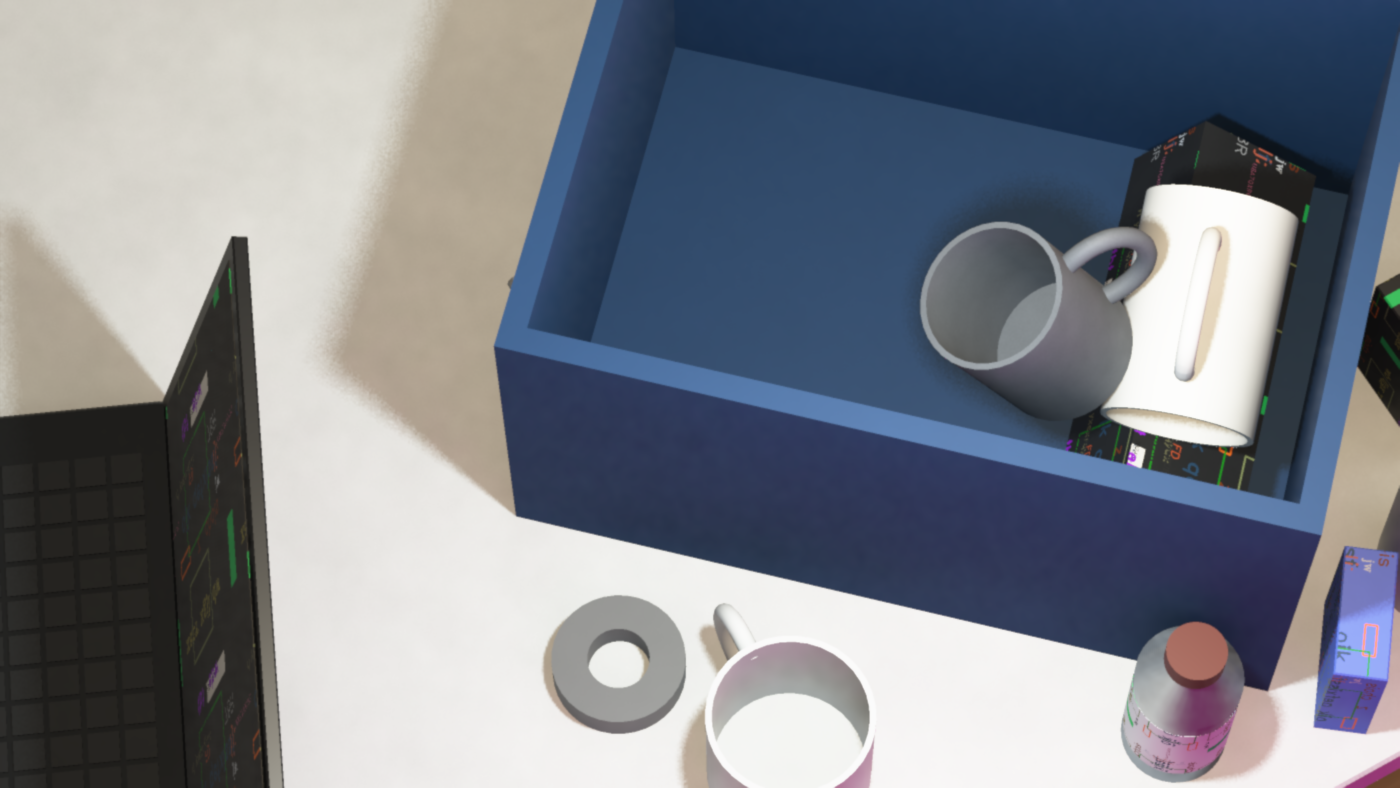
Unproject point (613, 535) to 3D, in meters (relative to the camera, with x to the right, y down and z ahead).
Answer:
(-0.045, 0.074, 2.221)

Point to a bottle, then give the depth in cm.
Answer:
(1182, 702), 208.3 cm

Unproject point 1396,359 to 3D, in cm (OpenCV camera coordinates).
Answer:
(35.9, -1.8, 220.1)

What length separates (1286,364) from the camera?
225.8 cm

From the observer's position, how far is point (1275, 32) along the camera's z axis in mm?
2158

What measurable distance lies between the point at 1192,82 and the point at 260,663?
595 millimetres

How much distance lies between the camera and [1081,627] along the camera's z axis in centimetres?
217.3

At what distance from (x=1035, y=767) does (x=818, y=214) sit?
12.97 inches

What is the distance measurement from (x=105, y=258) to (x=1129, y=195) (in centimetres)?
54.9

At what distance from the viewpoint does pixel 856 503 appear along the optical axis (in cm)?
209.6

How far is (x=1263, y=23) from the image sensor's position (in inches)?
84.75

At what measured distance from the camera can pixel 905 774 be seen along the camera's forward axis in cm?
217.4

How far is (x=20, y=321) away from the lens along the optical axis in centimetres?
227.8

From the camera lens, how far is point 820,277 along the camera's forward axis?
228.1cm

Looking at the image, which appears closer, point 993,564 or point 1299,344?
point 993,564

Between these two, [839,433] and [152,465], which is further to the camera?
[152,465]

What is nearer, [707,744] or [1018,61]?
[707,744]

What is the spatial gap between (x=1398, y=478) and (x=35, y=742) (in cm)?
72.0
